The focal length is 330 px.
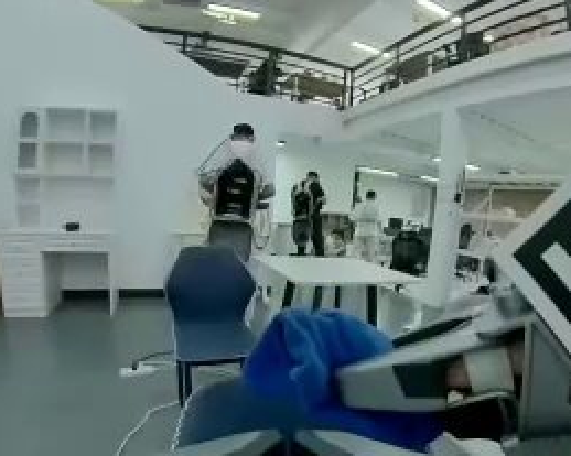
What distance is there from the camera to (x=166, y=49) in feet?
10.651

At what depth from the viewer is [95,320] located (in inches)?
101.78

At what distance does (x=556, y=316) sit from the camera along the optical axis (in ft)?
0.343

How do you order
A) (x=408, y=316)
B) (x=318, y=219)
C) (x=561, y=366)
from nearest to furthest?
(x=561, y=366)
(x=408, y=316)
(x=318, y=219)

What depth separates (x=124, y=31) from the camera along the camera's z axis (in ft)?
9.977

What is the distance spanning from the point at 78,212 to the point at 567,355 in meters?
3.549

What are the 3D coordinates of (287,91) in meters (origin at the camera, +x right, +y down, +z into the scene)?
(0.030, -2.429, 5.798)

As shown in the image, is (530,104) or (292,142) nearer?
(530,104)

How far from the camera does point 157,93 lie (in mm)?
3227

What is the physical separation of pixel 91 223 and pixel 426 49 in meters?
5.111

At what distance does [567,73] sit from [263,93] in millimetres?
4330

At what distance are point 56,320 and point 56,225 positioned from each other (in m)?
0.936

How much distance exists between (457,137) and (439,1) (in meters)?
4.315

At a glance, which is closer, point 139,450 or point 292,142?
point 139,450

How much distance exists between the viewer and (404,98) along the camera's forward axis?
4.280m

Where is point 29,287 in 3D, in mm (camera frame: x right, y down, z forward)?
(-2211, 449, 2451)

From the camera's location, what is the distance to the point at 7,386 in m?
1.444

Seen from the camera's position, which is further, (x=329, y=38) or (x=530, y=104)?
(x=329, y=38)

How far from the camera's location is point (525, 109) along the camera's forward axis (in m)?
3.187

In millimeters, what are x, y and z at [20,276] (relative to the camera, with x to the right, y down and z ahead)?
(-2269, 348, 2418)

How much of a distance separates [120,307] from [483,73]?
4.409 metres

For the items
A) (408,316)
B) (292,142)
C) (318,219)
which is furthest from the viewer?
(292,142)

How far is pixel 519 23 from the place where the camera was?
3.172m
